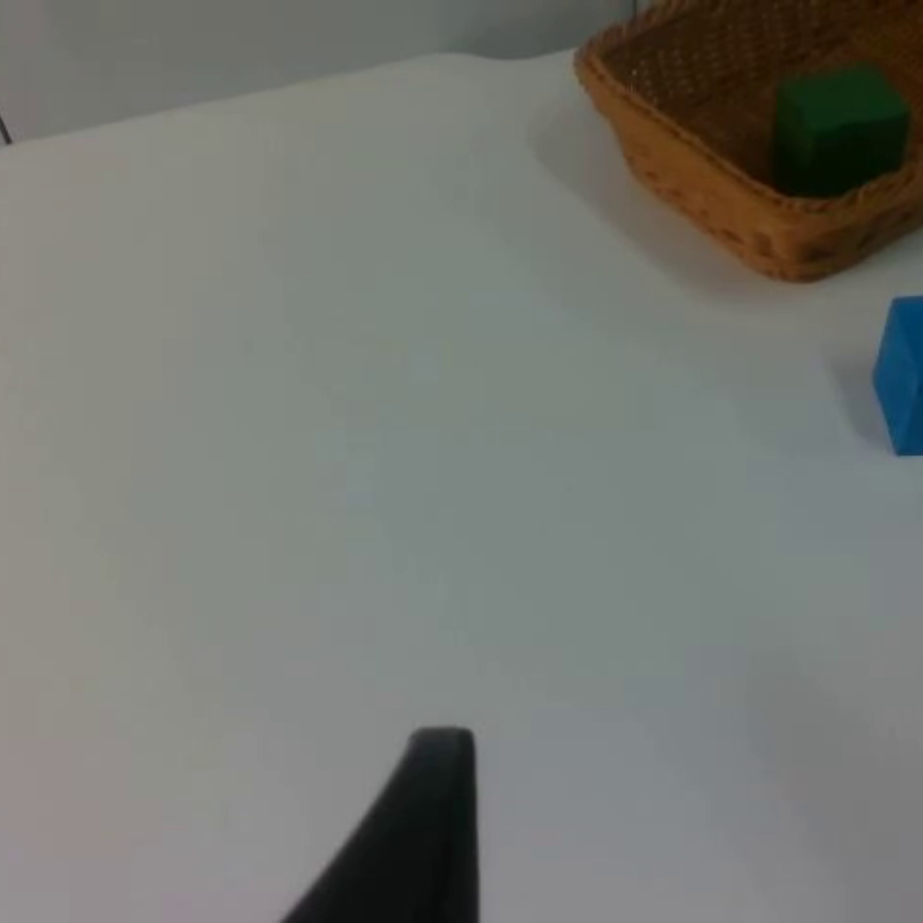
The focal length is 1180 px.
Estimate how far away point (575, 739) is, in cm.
43.7
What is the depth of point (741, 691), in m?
0.45
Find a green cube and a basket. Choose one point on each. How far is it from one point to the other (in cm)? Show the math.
Green cube: at (843, 120), depth: about 57.0 cm
Basket: at (681, 77), depth: about 65.8 cm
Difference across the image: about 8.2 cm
Depth difference = 65.8 - 57.0 = 8.8 cm
Straight-line distance = sqrt(difference across the image^2 + depth difference^2) = sqrt(8.2^2 + 8.8^2) = 12.0 cm
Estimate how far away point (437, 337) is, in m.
0.58
